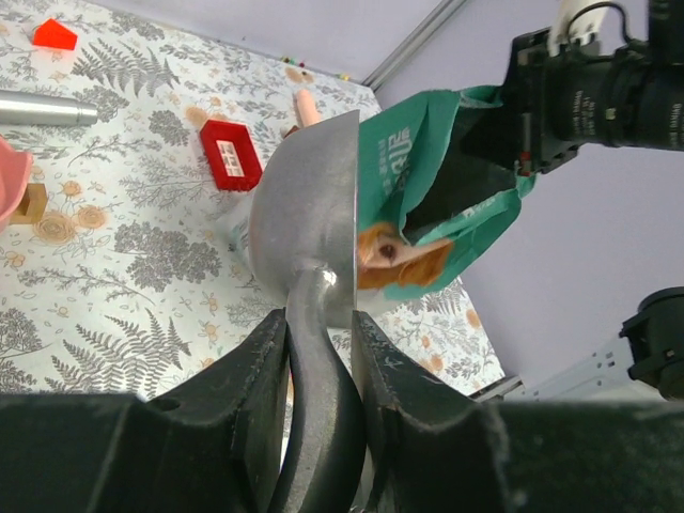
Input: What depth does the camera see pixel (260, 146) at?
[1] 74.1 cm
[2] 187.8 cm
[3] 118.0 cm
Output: 1
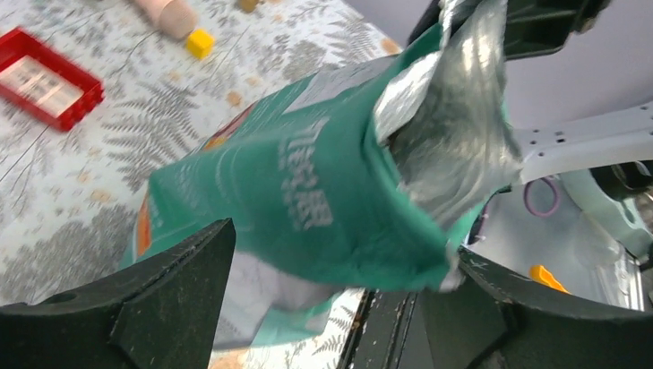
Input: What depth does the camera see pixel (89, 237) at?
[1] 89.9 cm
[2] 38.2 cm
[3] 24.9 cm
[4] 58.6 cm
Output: 2
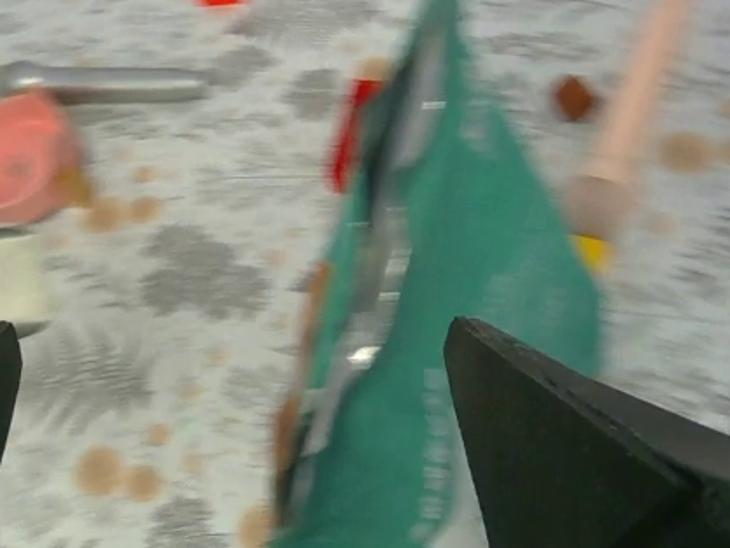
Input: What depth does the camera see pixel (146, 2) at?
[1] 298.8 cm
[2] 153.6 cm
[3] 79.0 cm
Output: 3
